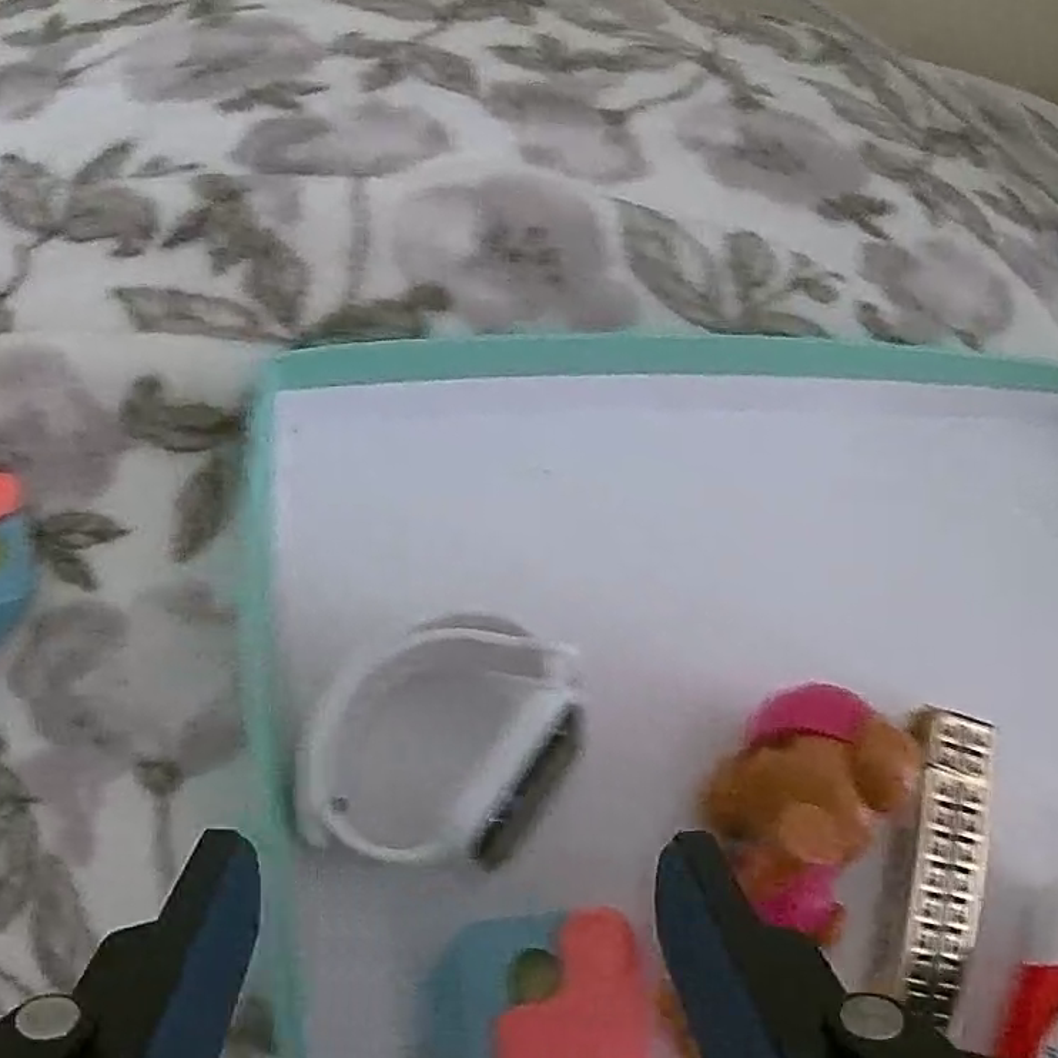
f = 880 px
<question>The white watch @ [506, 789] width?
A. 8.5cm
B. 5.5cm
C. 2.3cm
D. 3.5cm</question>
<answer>B</answer>
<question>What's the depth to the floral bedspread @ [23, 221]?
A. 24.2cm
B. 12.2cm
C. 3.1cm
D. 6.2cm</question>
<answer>A</answer>
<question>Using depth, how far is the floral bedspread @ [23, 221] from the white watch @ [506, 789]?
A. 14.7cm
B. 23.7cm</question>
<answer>B</answer>
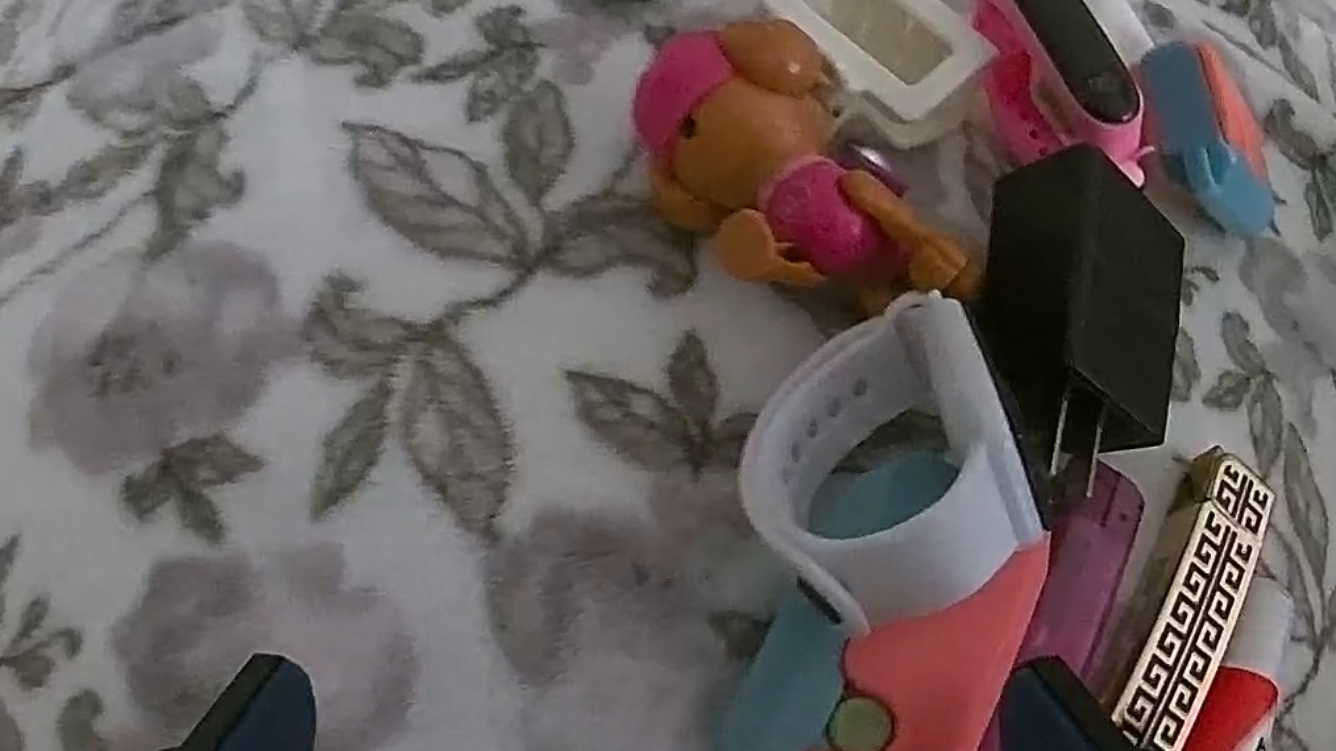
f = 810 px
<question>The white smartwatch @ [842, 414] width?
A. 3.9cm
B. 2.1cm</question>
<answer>A</answer>
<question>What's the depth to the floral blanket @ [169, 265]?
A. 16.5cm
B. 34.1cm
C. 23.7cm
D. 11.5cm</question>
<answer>A</answer>
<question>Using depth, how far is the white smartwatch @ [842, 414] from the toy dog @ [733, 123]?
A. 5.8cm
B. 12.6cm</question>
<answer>A</answer>
